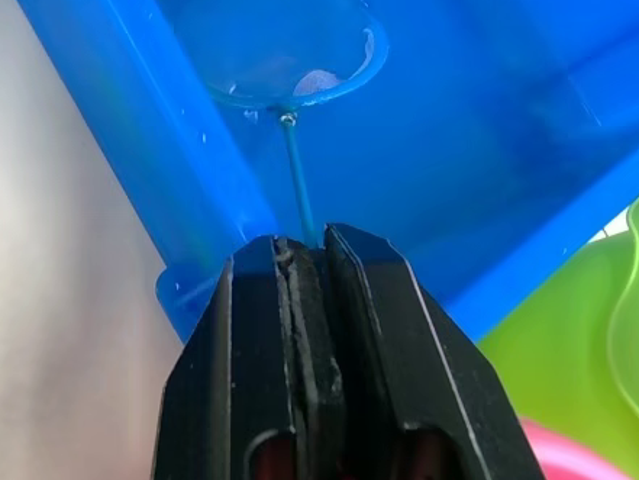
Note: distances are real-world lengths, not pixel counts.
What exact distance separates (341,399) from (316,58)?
14.7cm

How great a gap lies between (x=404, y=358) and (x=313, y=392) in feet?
0.034

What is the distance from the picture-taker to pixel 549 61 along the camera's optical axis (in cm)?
26.3

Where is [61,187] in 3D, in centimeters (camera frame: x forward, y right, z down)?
(16.6, -7.8, -1.6)

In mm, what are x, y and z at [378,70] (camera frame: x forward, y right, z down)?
(207, 21, -62)

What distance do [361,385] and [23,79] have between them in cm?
15.5

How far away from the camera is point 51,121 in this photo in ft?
0.554

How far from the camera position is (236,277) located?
7.2 centimetres

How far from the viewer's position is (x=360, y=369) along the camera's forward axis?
0.066m

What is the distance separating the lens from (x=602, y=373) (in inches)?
6.85

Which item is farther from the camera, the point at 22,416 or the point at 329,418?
the point at 22,416

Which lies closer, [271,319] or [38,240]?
[271,319]

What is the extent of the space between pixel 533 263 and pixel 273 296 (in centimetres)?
9.7

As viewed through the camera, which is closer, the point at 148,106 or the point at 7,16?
the point at 148,106

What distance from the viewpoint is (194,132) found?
0.103 meters

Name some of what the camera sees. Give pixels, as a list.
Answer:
- net (291, 52)

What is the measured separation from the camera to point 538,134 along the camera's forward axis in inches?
9.94

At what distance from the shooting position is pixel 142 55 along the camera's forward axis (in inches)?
4.01
